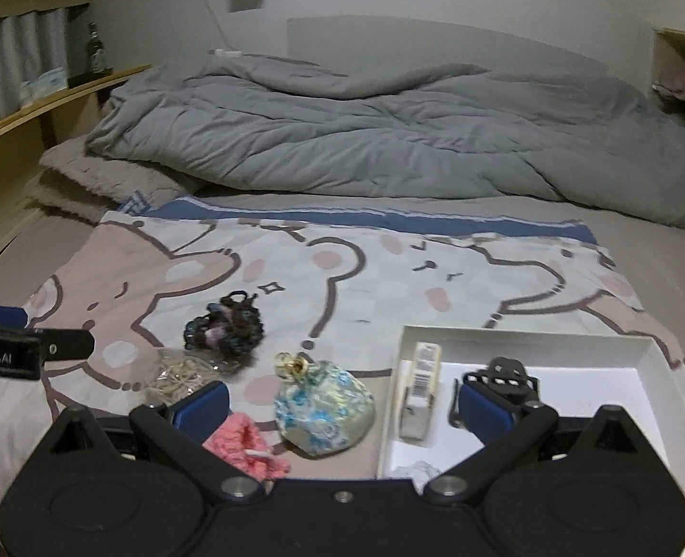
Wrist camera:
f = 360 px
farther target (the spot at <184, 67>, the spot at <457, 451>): the spot at <184, 67>
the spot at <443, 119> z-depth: 31.5 inches
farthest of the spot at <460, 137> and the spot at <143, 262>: the spot at <460, 137>
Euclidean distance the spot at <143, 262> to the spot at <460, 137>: 26.8 inches
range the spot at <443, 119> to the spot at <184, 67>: 29.3 inches
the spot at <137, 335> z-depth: 15.9 inches
